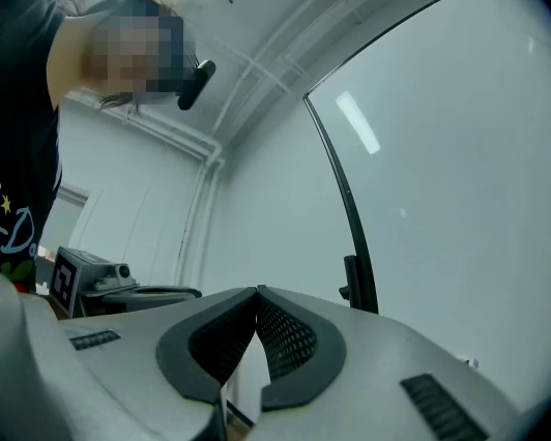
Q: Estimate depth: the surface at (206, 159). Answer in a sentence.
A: The surface at (206, 159) appears at a camera distance of 1.78 meters.
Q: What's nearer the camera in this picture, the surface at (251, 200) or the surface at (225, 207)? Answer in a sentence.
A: The nearer to the camera, of the surface at (251, 200) and the surface at (225, 207), is the surface at (251, 200).
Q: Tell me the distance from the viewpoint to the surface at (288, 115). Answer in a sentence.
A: Relative to the camera, the surface at (288, 115) sits at a depth of 1.37 meters.
